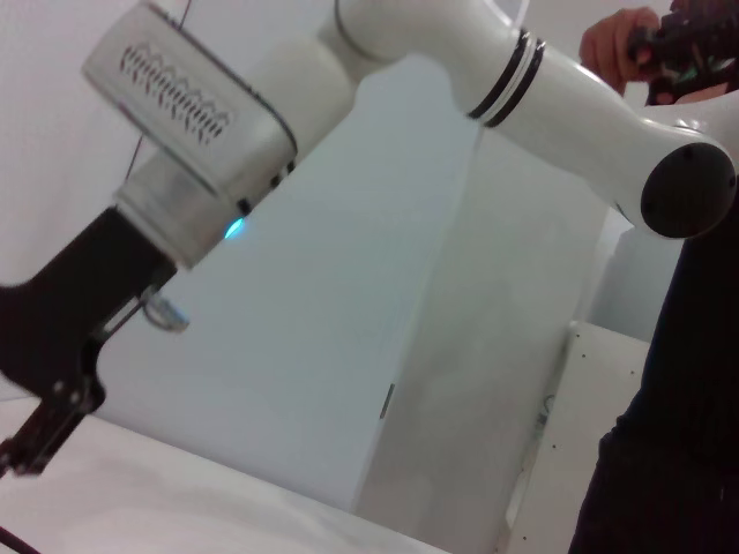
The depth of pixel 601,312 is 122.6 in.
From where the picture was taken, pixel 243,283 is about 33.9 in away.
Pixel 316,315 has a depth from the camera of 33.6 in.
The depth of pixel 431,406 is 71.8 in.
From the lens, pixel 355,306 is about 33.5 in away.
